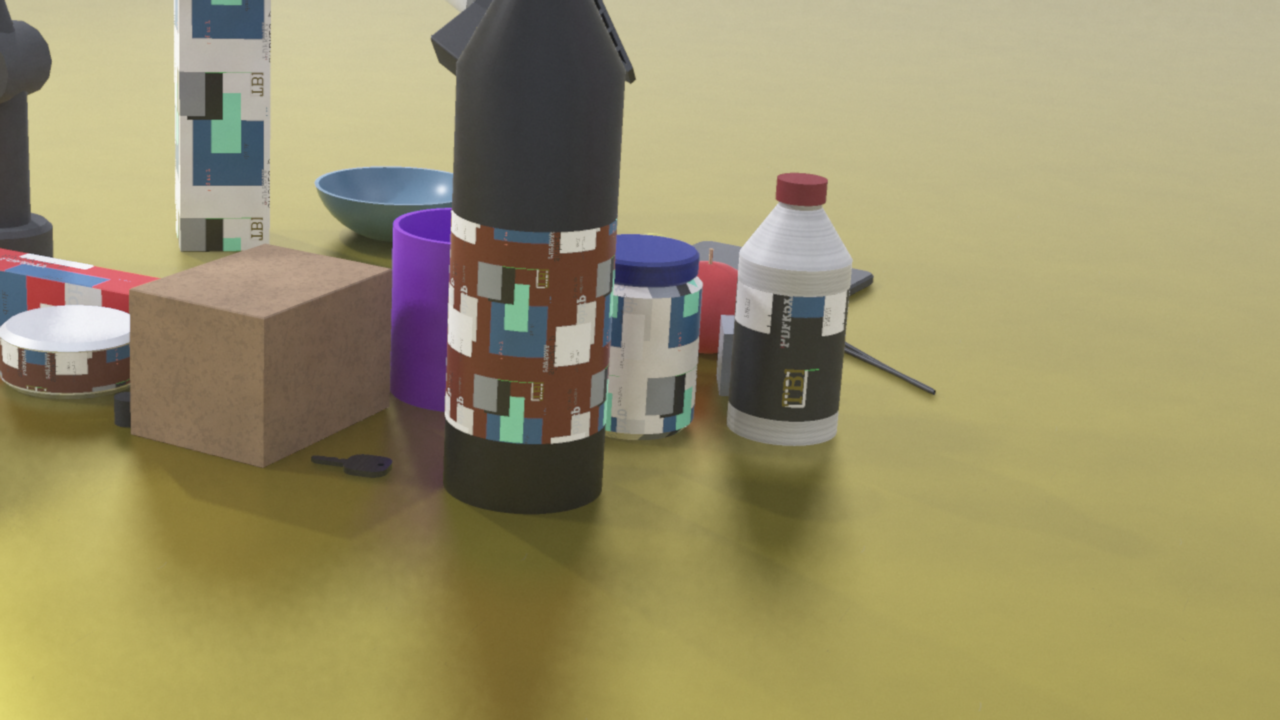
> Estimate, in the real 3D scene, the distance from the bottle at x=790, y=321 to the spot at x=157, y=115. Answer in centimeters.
100
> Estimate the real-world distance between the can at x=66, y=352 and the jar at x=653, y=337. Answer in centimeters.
35
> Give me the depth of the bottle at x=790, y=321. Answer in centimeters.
124
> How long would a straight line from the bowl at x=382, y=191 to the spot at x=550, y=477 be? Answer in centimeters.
64
